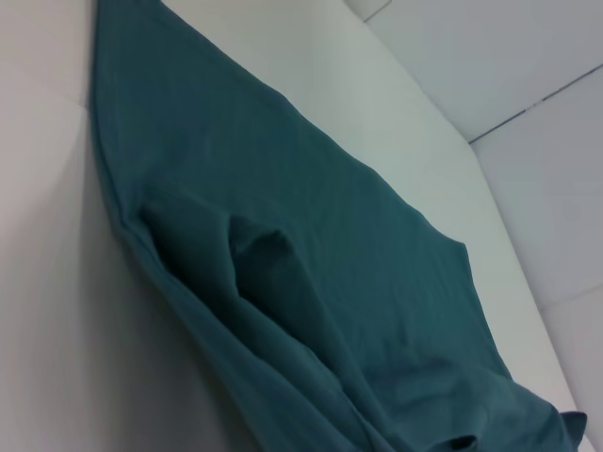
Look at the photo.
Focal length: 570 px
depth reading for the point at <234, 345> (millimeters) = 275
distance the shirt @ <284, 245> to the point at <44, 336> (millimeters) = 161
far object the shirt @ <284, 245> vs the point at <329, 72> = point at <329, 72>
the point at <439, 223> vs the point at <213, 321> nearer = point at <213, 321>
